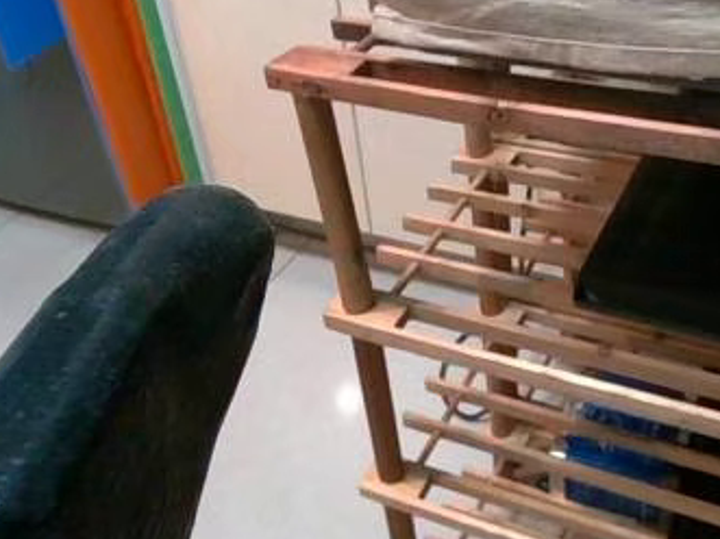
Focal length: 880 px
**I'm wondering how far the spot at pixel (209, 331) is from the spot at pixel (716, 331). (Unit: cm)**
48.6 cm

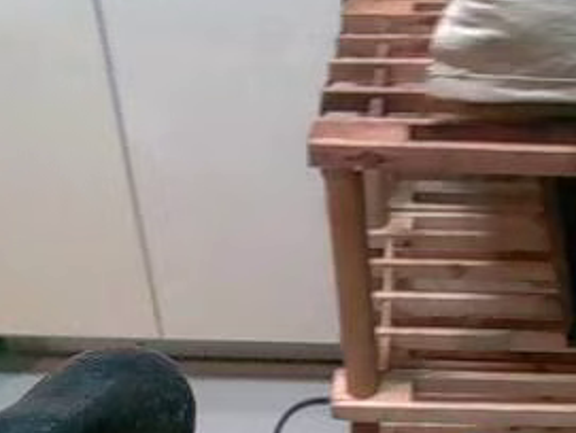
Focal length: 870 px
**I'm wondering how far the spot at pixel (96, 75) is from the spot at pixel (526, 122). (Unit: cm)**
63.0 cm

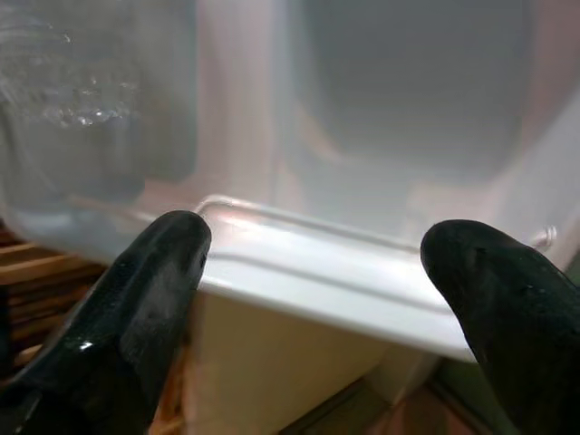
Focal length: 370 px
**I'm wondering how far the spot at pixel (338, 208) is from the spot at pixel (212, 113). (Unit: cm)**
10.9 cm

